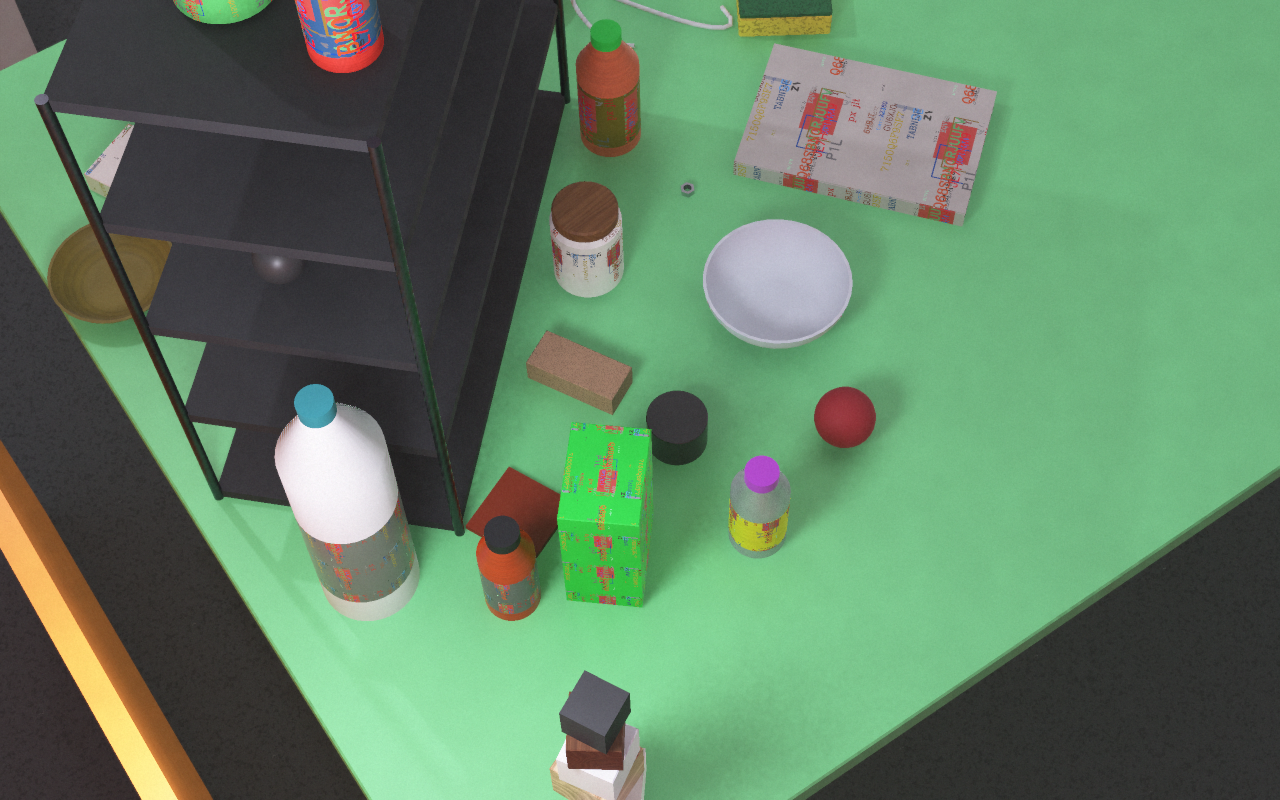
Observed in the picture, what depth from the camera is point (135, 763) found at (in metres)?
1.296

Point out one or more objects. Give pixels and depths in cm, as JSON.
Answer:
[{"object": "cylinder", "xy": [677, 427], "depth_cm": 173.5}, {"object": "bottle", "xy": [759, 508], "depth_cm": 163.8}]

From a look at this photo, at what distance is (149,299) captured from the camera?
1857 millimetres

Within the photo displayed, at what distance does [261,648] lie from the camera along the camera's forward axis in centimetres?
257.0

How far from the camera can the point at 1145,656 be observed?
2.542 m

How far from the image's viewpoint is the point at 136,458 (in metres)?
2.722

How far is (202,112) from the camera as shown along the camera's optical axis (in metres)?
1.256

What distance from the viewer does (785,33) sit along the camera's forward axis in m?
2.018

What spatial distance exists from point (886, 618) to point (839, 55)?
645mm

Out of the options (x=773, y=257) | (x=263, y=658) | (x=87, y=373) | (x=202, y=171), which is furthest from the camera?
(x=87, y=373)

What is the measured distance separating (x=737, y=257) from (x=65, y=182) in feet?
2.265

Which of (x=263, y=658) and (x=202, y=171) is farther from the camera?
(x=263, y=658)

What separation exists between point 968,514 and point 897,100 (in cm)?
46.6

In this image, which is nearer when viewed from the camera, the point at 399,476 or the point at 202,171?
the point at 202,171

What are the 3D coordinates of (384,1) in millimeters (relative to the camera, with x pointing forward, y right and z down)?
(1302, -175, -273)

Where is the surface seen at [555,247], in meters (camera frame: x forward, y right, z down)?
(1.806, -0.080, -0.145)

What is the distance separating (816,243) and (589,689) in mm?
612

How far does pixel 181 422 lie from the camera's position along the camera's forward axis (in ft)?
5.341
